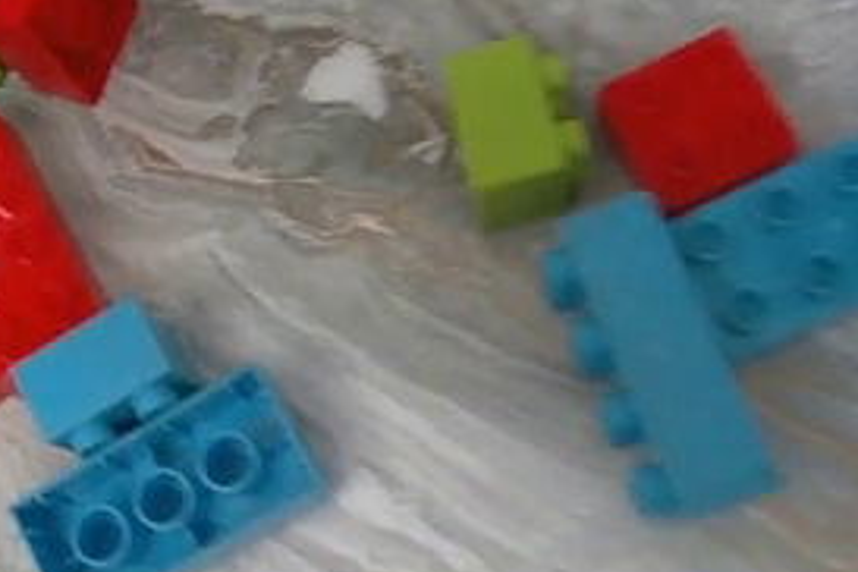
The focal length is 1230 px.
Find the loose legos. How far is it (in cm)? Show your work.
Location: (165, 482)
Edge pixels: (127, 432), (201, 560)
Span in pixels = sqrt((201 - 127)**2 + (560 - 432)**2) = 148 px
True span ~ 3.2 cm
Depth = focal length * true span / span in pixels = 1230 * 3.2 / 148 = 26.6 cm
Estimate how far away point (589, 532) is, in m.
0.263
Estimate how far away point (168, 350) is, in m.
0.267
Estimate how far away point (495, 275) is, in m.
0.281
